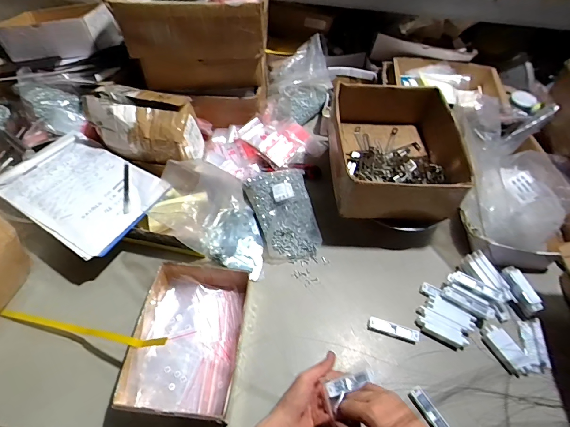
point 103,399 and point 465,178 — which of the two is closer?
point 103,399

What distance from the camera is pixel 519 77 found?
3.239 feet

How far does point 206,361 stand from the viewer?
59.2 cm

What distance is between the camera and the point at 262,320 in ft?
2.173

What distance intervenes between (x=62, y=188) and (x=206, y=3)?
48.8 cm

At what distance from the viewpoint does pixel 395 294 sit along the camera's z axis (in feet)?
2.313

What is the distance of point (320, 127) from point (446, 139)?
0.345 metres

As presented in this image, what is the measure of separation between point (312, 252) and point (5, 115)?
2.645 ft

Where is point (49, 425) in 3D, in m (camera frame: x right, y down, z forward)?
(-0.389, 0.349, 0.562)

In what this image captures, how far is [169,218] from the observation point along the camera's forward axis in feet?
2.111

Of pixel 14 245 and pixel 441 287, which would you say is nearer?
pixel 14 245

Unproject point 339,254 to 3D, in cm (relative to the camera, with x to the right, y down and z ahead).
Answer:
(12.0, 9.0, 74.5)

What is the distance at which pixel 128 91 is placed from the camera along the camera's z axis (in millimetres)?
793

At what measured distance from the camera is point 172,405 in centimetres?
55.9

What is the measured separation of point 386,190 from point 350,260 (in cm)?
17.7

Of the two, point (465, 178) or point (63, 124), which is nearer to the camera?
point (465, 178)

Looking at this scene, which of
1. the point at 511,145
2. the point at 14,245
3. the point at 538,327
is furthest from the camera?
the point at 511,145

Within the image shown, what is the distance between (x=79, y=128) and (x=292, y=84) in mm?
553

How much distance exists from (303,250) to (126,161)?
449mm

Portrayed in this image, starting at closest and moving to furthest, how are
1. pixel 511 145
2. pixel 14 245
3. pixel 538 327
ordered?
pixel 14 245 → pixel 538 327 → pixel 511 145

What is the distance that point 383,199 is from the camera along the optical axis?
67.8 centimetres

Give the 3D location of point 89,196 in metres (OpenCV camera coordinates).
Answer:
(-0.409, -0.036, 0.715)

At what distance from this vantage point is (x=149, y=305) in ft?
2.037
